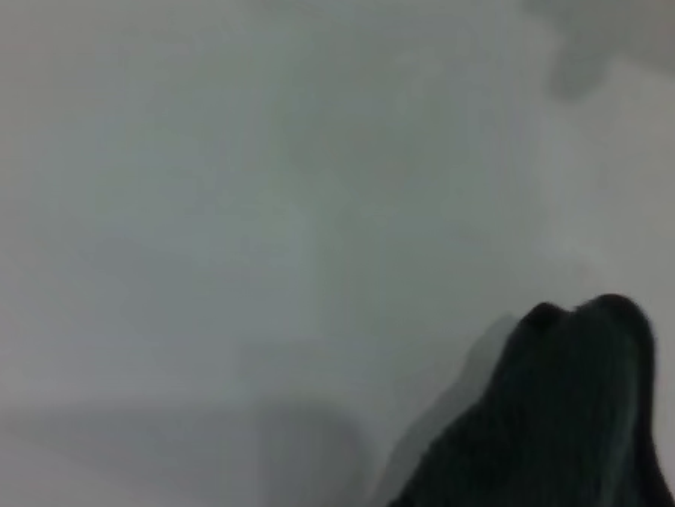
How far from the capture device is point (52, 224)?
24.3 cm

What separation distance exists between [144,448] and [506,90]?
13.8cm

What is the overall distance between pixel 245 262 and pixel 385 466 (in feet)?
0.205

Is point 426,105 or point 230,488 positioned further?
point 426,105

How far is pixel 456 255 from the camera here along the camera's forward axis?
9.62 inches

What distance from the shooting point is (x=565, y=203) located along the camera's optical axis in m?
0.250

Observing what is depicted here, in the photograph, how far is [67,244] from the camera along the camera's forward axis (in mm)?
242

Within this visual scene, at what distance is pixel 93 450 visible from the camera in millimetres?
224

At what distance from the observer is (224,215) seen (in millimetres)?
246

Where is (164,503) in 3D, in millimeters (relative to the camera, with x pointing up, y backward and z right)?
(-59, -221, -41)

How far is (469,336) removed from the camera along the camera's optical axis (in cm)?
23.7

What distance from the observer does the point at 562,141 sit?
25.6 cm

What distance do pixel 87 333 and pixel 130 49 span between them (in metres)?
0.085

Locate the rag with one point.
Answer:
(562, 457)

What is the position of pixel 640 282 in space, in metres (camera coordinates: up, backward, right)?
(-0.007, -0.244, 0.077)

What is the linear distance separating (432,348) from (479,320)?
0.047 feet
